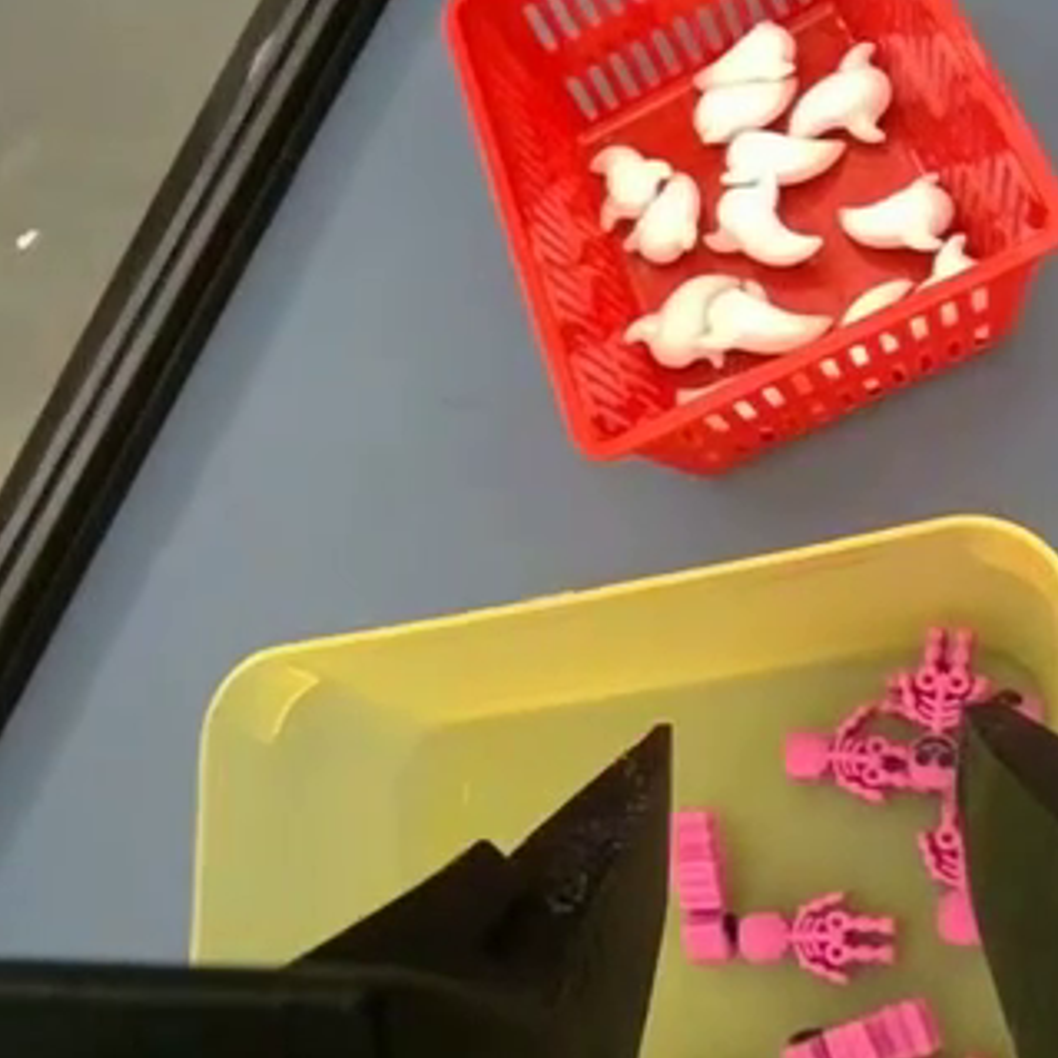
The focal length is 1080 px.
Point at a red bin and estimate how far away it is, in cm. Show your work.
Location: (897, 330)
Endpoints: (507, 248), (1008, 91)
Span in the image = √((1008 − 507)² + (248 − 91)²) = 525 px
Actual span ≈ 11.7 cm
Depth = focal length × actual span / span in the image = 1080 × 11.7 / 525 = 24.1 cm
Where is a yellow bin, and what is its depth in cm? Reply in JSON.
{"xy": [416, 744], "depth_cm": 28.4}
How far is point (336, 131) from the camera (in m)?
0.368
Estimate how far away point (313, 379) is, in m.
0.341
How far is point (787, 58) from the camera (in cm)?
30.1
